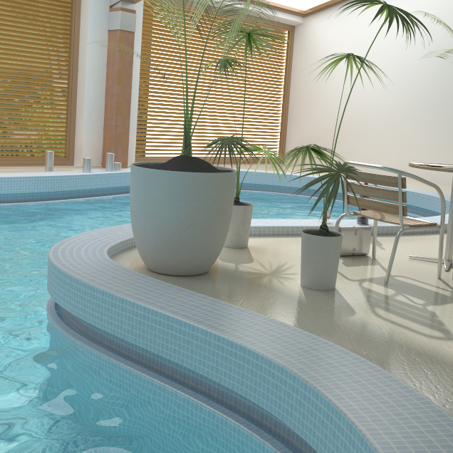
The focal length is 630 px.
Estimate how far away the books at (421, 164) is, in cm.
470.5
